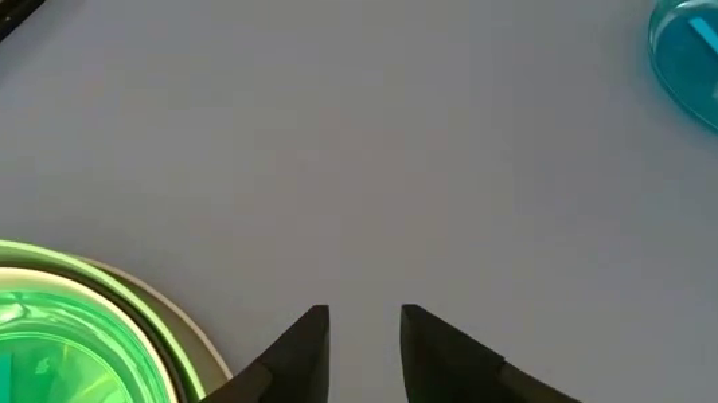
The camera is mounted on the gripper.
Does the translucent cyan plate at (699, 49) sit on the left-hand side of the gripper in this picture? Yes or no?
no
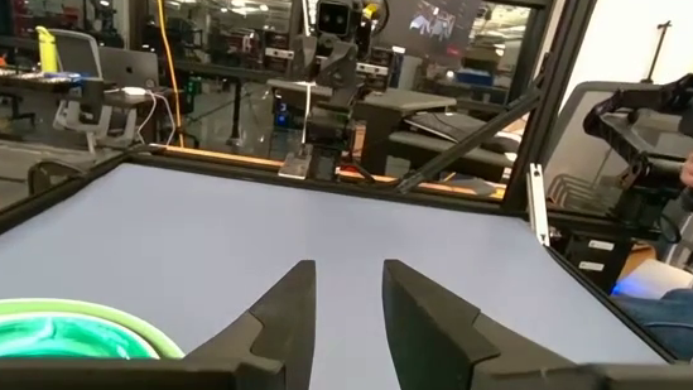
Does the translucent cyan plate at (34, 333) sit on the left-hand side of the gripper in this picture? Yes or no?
yes
